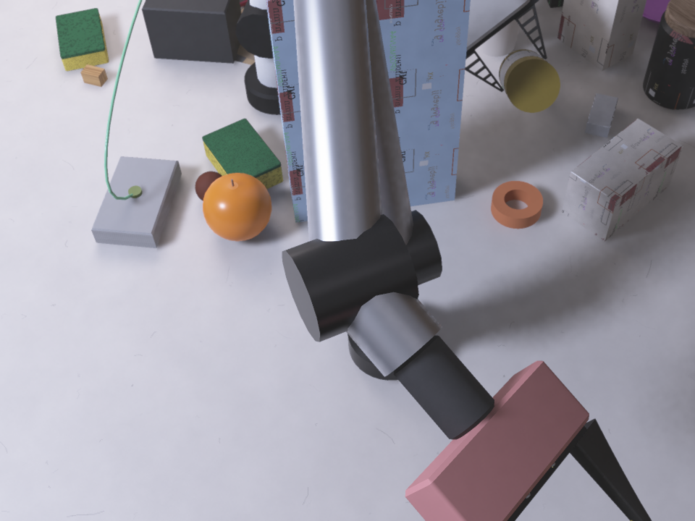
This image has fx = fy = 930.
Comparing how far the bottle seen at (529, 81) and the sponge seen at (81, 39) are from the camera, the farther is the sponge.
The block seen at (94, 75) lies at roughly 1.29 m from the camera.
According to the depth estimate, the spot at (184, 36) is 1.29 m from the camera.
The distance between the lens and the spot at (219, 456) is 0.95 m.
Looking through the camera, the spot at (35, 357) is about 1.03 m away.
